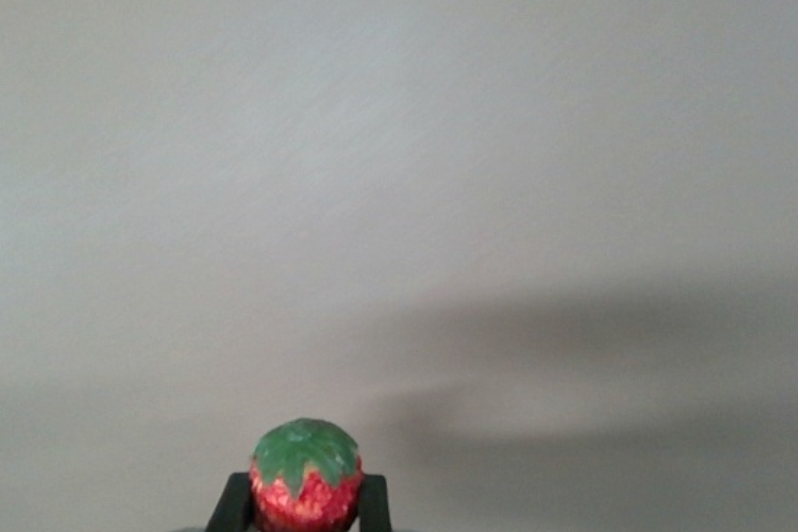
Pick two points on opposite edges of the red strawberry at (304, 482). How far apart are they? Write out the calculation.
Actual size ≈ 2.9 cm
Opposite edges: (249, 472), (357, 493)
Size in pixels = √((357 - 249)² + (493 - 472)²) = 110 px
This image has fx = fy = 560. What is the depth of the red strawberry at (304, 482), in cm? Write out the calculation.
Depth = focal length · actual size / size in pixels = 560 · 2.9 / 110 = 14.8 cm
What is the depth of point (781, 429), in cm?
20.9
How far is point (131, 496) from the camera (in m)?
0.274
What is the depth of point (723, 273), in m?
0.205
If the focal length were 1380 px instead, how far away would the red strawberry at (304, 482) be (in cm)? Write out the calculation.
Depth = focal length · actual size / size in pixels = 1380 · 2.9 / 110 = 36.4 cm
